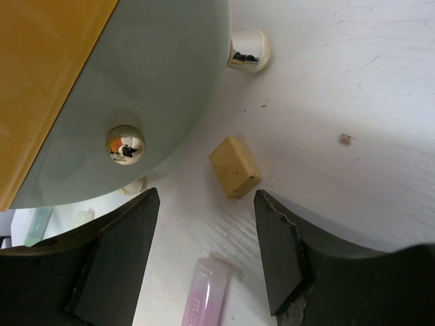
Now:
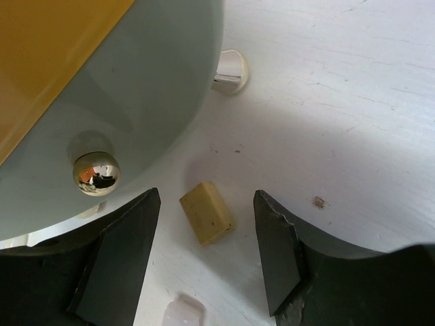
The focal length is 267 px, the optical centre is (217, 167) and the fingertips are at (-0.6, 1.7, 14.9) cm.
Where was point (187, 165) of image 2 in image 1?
[218, 127]
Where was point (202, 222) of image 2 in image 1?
[227, 173]
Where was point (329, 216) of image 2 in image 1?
[357, 151]
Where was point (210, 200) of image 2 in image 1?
[235, 151]
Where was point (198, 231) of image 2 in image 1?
[224, 183]
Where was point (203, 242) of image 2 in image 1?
[228, 192]
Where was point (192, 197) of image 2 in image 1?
[219, 152]
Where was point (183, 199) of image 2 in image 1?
[211, 155]
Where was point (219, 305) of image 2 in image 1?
[247, 259]
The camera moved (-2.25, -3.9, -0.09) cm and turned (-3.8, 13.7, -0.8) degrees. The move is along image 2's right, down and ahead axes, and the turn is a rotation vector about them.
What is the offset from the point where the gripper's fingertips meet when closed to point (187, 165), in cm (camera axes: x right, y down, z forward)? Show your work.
Match in image 1: (218, 127)
Lens distortion: small
Without the rotation = (218, 127) rotated by (3.8, -13.7, 0.8) degrees = (153, 107)
Parallax in y = 107 − 165 = -58 px
Pixels from centre = 107 − 167 = -60 px
Depth = (focal length × move down − pixels from centre × move ahead) ÷ parallax = (267 × (-3.9) − (-60) × (-0.09)) ÷ (-58) = (-1041.3 − 5.4) ÷ (-58) = -1046.7 ÷ (-58) = 18.0 cm
Right of the camera = (x − centre x) × depth ÷ focal length = (187 − 217) × 18.0 ÷ 267 = -2.0 cm
Down from the camera = (y − centre y) × depth ÷ focal length = (165 − 167) × 18.0 ÷ 267 = -0.1 cm
From the fingertips = (right, down, depth) − fingertips = (-2.0, -0.1, 18.0) − (-0.6, 1.7, 14.9) = (-1.4, -1.8, 3.1) cm
Between the fingers? no
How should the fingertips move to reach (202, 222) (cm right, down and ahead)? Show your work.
Match in image 1: (227, 173)
Lens distortion: small
Without the rotation = (227, 173) rotated by (3.8, -13.7, 0.8) degrees = (162, 155)
Parallax in y = 155 − 222 = -67 px
Pixels from centre = 155 − 167 = -12 px
Depth = (focal length × move down − pixels from centre × move ahead) ÷ parallax = (267 × (-3.9) − (-12) × (-0.09)) ÷ (-67) = (-1041.3 − 1.08) ÷ (-67) = -1042.38 ÷ (-67) = 15.6 cm
Right of the camera = (x − centre x) × depth ÷ focal length = (202 − 217) × 15.6 ÷ 267 = -0.9 cm
Down from the camera = (y − centre y) × depth ÷ focal length = (222 − 167) × 15.6 ÷ 267 = 3.2 cm
From the fingertips = (right, down, depth) − fingertips = (-0.9, 3.2, 15.6) − (-0.6, 1.7, 14.9) = (-0.3, 1.5, 0.7) cm
Between the fingers? maybe
